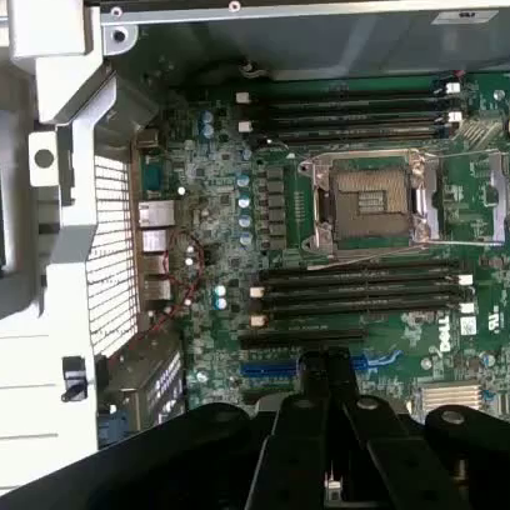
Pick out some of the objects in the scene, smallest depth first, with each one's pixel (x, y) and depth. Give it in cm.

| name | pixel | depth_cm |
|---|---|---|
| black memory slot | [434, 303] | 35.7 |
| black memory slot | [388, 290] | 35.8 |
| black memory slot | [368, 276] | 35.8 |
| black memory slot | [281, 338] | 35.8 |
| black memory slot | [380, 266] | 35.9 |

